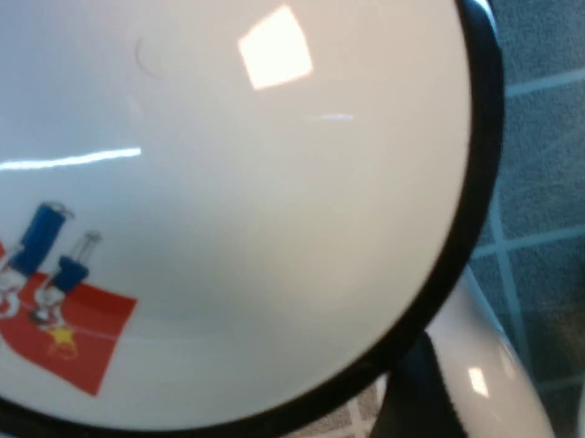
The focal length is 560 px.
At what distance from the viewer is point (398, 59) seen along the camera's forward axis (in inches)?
3.39

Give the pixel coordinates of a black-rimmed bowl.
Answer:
(191, 182)

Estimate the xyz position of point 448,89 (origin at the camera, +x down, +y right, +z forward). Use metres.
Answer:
(-0.019, 0.023, 0.082)

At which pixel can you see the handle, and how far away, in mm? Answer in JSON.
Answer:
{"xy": [470, 380], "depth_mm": 133}

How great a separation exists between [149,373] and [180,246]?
23mm

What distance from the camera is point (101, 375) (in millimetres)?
95

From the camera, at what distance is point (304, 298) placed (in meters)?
0.096

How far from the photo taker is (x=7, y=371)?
0.298 feet

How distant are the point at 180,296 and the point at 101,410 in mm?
22

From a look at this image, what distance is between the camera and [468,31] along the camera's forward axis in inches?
3.05

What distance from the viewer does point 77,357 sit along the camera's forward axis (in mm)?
96

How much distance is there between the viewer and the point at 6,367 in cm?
9.1

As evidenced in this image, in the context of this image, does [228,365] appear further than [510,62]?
No

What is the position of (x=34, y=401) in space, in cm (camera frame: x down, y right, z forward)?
(2.9, -4.0, 8.9)

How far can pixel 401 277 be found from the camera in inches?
3.44

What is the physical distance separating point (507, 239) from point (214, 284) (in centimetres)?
7.6

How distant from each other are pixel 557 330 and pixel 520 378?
18 mm

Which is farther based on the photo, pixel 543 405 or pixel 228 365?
pixel 543 405

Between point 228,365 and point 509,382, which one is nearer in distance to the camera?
point 228,365
